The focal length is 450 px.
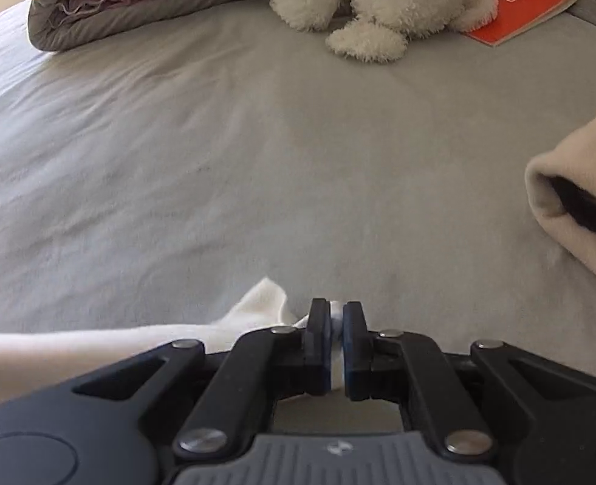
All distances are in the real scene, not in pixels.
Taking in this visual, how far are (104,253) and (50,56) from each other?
476 millimetres

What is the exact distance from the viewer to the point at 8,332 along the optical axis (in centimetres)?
22.8

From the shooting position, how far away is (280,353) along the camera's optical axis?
9.8cm

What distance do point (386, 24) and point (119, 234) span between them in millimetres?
295

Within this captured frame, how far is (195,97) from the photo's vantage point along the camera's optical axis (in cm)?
36.9

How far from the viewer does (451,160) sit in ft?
0.884

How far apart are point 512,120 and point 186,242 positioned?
23.4 centimetres

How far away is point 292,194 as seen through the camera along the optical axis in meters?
0.273

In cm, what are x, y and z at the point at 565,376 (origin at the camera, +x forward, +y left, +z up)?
(7.0, -4.8, -2.6)

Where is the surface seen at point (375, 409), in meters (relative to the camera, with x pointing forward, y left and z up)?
(0.166, -0.029, -0.065)

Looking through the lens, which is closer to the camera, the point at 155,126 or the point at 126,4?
the point at 155,126

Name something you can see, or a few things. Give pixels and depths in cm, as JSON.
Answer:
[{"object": "cuff", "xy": [272, 299], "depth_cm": 21.4}, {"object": "orange booklet", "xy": [521, 1], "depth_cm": 38.0}]

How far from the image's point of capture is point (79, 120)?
1.261ft

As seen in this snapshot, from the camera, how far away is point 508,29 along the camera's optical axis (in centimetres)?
36.5

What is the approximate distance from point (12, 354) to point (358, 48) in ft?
1.106

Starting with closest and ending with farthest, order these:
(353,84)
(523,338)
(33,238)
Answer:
(523,338) → (33,238) → (353,84)

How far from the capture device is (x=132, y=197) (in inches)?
11.63
